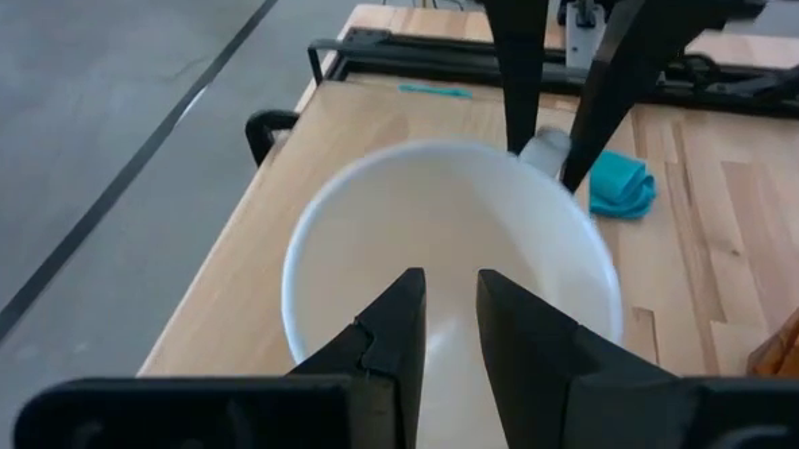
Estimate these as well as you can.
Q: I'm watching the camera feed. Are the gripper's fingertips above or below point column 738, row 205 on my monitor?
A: below
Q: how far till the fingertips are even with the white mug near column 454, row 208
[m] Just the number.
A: 0.037
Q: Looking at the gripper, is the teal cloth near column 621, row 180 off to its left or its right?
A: right
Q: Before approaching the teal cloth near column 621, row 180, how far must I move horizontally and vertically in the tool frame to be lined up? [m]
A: right 0.191, down 0.060
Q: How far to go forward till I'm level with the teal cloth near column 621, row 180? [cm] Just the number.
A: 30.9
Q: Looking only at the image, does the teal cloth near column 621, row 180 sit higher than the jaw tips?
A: yes
